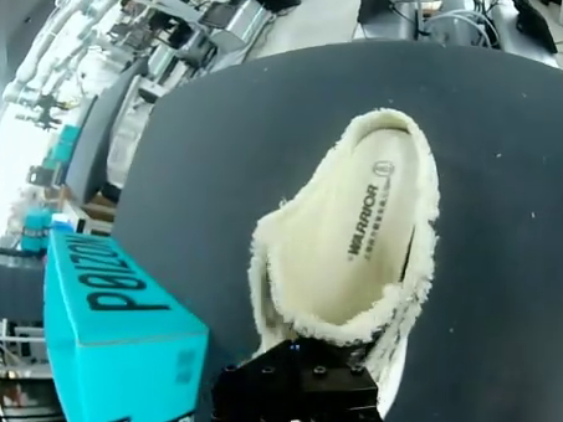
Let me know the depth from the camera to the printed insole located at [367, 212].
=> It's about 17.4cm away.
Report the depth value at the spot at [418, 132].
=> I'd estimate 15.2cm.
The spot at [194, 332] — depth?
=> Somewhere near 25.1cm.
